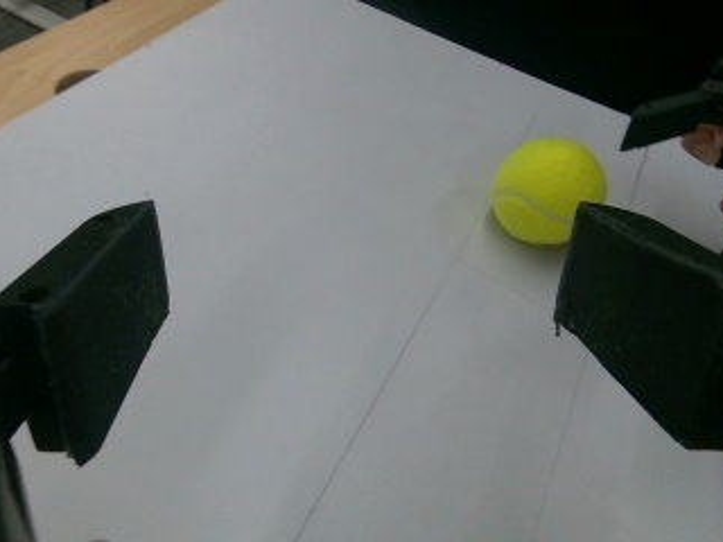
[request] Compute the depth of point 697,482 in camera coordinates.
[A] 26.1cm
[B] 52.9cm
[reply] [A]
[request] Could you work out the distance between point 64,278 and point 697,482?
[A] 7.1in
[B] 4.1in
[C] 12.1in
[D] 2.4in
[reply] [C]
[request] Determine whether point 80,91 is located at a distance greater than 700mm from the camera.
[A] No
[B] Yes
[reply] [A]
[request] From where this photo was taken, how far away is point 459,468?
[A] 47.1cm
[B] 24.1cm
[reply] [B]
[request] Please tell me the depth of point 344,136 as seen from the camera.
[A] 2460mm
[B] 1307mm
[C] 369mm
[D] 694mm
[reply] [C]
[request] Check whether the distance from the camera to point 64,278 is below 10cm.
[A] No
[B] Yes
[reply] [B]
